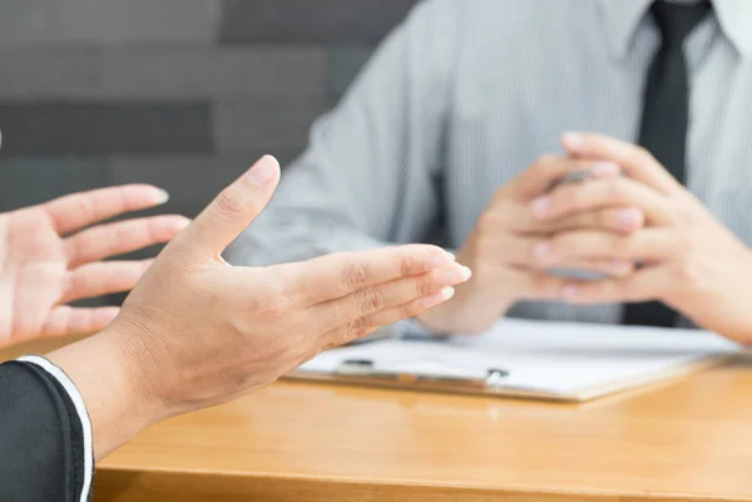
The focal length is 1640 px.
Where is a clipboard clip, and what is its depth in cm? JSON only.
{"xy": [417, 378], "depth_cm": 110.8}
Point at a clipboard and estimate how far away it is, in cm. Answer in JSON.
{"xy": [528, 362], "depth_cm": 117.1}
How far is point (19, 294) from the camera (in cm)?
108.8
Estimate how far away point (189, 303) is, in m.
0.885
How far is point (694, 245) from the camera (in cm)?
124.3
